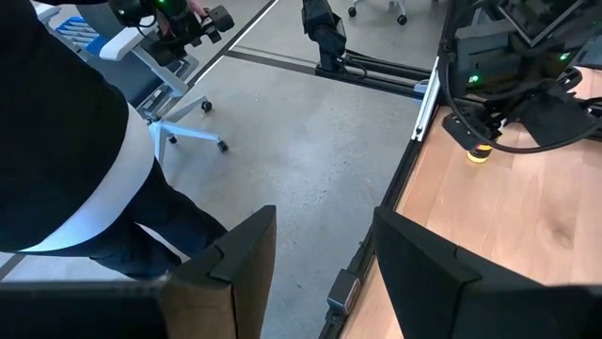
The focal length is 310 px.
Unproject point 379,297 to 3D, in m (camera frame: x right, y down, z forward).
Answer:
(0.114, 0.185, 0.435)

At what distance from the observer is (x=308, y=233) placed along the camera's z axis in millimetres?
1411

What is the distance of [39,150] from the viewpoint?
1.589 feet

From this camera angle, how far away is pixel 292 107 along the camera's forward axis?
1.904 m

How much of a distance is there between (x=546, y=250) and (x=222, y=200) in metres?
1.379

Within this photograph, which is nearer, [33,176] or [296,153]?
[33,176]

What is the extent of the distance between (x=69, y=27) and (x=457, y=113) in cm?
236.4

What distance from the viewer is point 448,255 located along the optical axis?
0.226ft

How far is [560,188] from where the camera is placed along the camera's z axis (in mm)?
478

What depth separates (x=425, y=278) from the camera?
0.071 m

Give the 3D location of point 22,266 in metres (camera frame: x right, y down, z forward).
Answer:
(-1.444, 0.520, 1.580)

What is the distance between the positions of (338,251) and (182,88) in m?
1.035

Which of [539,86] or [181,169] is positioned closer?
[539,86]

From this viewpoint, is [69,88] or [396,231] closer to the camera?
[396,231]

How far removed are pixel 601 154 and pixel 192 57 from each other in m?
1.554

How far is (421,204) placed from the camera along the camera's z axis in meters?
0.504

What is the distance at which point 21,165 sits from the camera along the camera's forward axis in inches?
18.45

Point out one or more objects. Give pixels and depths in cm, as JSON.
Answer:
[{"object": "office chair", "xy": [183, 133], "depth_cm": 174.8}]
